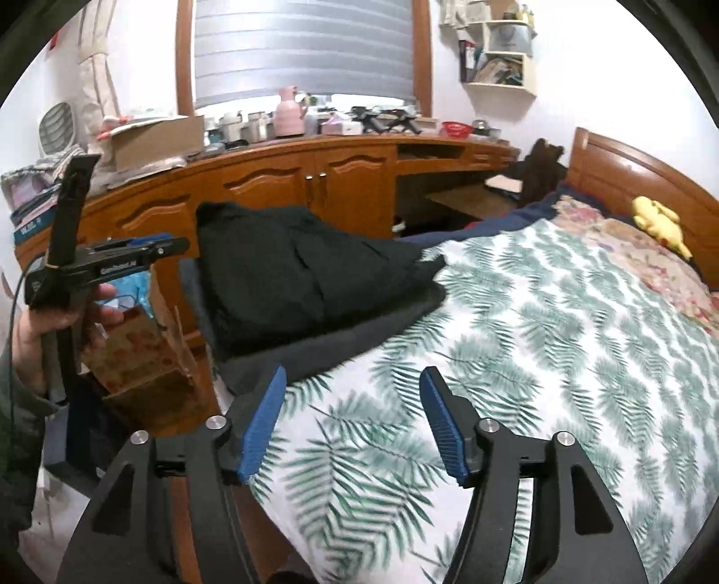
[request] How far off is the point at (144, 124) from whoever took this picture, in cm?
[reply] Its depth is about 51.8 centimetres.
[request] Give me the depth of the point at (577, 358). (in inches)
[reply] Estimated at 13.2 inches.
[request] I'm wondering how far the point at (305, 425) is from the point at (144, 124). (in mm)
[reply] Somewhere around 889 millimetres.
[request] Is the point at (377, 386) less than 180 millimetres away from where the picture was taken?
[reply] nope
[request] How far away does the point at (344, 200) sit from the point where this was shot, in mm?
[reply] The camera is 1041 millimetres from the point at (344, 200).
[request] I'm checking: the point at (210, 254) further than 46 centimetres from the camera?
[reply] nope
